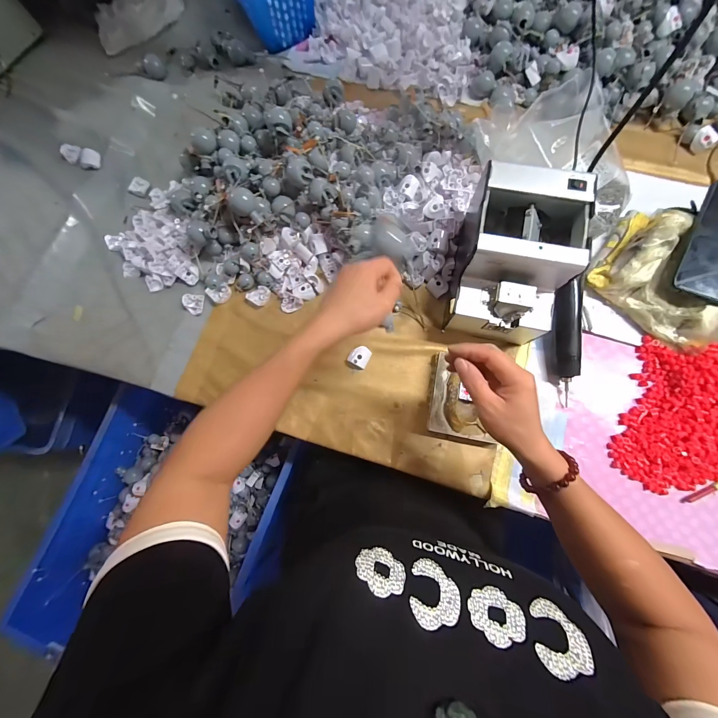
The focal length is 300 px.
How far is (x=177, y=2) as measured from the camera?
710mm

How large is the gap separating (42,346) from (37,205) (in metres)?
0.29

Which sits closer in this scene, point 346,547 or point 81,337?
point 346,547

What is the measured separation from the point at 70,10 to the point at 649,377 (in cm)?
147.6

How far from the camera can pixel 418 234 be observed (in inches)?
19.09

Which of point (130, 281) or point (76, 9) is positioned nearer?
point (130, 281)

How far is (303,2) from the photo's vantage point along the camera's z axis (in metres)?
0.61

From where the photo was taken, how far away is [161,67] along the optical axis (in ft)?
2.16

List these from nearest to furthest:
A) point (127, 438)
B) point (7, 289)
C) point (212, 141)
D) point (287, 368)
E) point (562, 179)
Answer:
point (287, 368)
point (562, 179)
point (212, 141)
point (7, 289)
point (127, 438)

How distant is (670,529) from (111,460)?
1012 millimetres

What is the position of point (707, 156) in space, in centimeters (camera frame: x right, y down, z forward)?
(63.3, -36.7, 55.3)

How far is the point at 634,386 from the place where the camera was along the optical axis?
453mm

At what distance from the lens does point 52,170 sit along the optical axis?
60.5 cm

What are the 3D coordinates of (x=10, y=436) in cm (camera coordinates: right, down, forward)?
(-105.3, 23.3, 91.9)

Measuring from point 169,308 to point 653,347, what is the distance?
2.504 feet

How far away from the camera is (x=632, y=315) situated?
0.46 metres

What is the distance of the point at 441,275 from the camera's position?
48.4cm

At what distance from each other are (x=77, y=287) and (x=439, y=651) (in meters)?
0.71

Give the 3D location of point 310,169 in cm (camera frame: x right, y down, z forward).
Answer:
(-7.0, -27.7, 44.4)

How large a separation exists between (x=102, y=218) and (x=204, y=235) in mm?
279

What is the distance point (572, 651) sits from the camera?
178 millimetres

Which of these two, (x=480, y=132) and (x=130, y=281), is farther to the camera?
(x=130, y=281)

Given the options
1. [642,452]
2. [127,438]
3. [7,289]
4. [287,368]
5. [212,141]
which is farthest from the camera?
[127,438]
